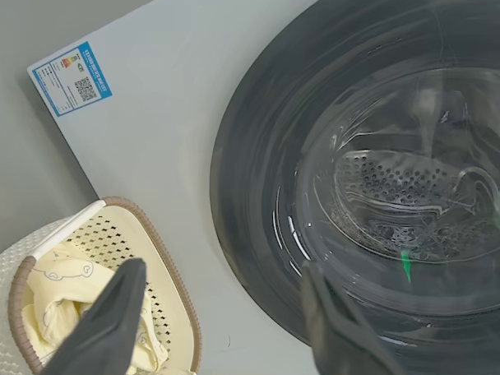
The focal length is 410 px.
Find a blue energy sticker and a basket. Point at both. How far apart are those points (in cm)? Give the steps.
Blue energy sticker: pixel (68, 75), depth ≈ 49.1 cm
Basket: pixel (108, 231), depth ≈ 51.9 cm
Offset in the image plane ≈ 19.5 cm
Depth offset = 51.9 − 49.1 = 2.8 cm
Distance = √(offset in the image plane² + depth offset²) = √(19.5² + 2.8²) = 19.7 cm
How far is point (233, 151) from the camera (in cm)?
44.0
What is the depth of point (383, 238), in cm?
51.0
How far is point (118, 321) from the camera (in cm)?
9.0
